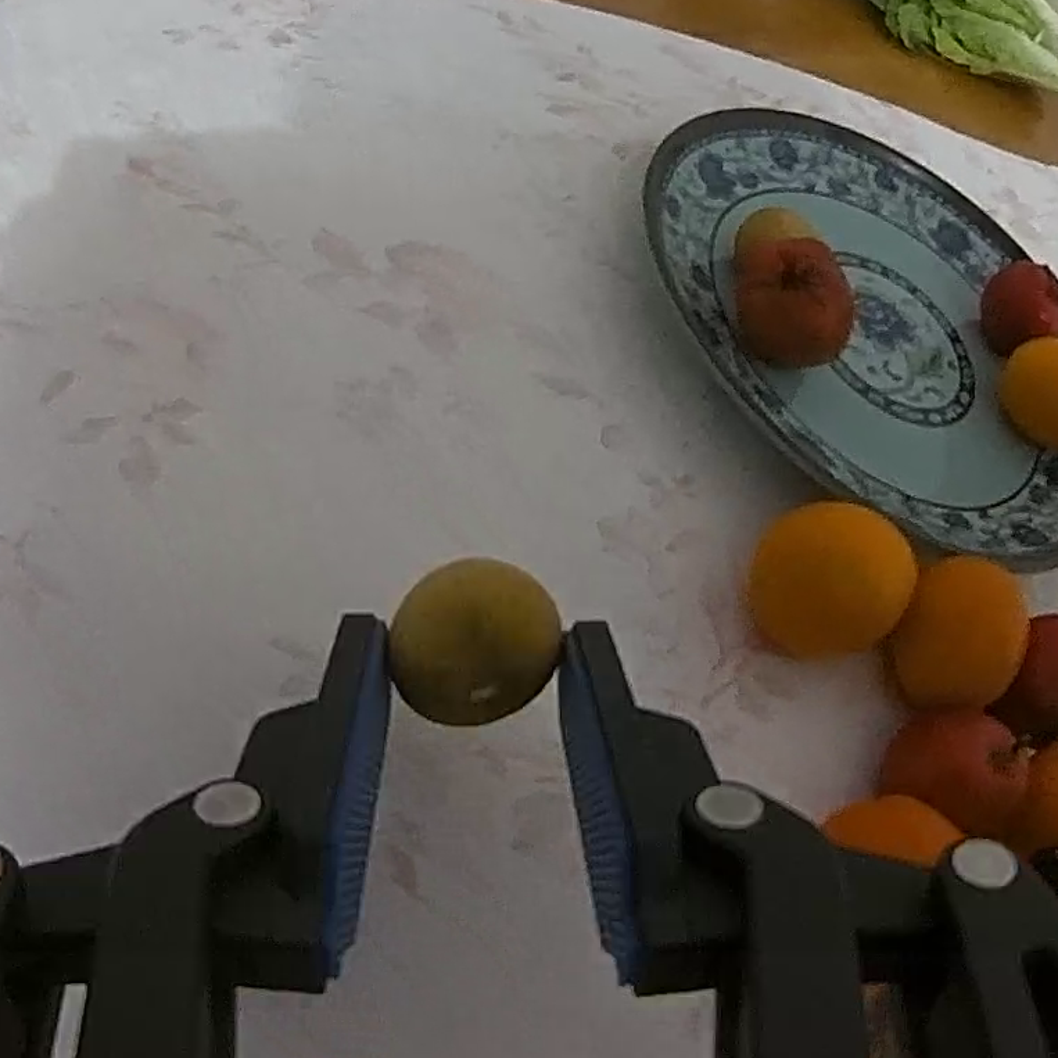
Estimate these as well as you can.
**If arms enter from the left and right edges of the photo and the nearer arm always does the grasp, should the right arm take the blue patterned plate at (897, 425)?**
yes

**With 12 o'clock as straight ahead, which is closer to the direction of the pale floral cloth at (219, 294) for a viewer at the camera looking where it looks: 3 o'clock or 9 o'clock?**
9 o'clock

